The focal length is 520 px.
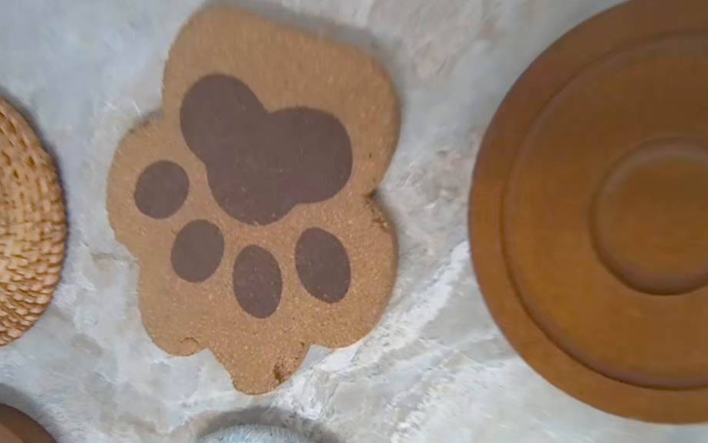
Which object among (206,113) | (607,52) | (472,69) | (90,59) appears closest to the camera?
(607,52)

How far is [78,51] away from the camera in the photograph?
0.714 feet

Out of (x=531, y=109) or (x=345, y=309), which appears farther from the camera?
(x=345, y=309)

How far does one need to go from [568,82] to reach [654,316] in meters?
0.065

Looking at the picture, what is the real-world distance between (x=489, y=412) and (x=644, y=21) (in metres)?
0.116

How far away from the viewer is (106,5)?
21.2 cm

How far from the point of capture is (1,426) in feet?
0.745

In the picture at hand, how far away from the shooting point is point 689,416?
136 mm

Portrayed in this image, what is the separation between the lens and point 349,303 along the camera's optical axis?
175 millimetres

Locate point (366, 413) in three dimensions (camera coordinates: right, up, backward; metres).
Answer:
(0.005, -0.065, -0.180)

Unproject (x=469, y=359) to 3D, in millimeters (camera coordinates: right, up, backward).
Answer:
(38, -44, -166)

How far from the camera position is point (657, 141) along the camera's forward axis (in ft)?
0.458

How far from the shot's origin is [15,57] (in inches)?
9.00

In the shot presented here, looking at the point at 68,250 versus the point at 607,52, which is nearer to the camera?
the point at 607,52

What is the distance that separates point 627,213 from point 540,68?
45mm

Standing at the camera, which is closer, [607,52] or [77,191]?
[607,52]

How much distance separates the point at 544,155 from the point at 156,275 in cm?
14.4

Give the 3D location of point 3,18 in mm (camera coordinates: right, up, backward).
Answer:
(-143, 76, -230)

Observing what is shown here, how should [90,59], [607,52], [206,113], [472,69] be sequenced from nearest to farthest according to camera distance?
[607,52], [472,69], [206,113], [90,59]

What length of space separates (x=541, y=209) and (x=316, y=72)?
84 millimetres

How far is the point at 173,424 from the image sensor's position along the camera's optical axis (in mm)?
209

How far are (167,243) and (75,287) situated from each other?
0.057 m

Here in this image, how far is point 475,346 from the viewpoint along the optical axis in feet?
0.543
